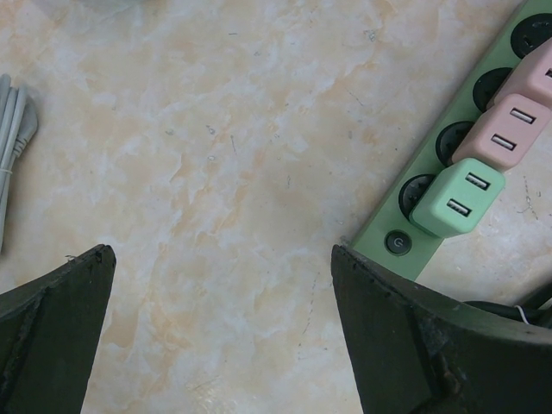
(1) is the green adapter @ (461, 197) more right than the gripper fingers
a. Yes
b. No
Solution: a. Yes
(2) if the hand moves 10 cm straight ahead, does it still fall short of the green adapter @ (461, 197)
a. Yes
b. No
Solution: b. No
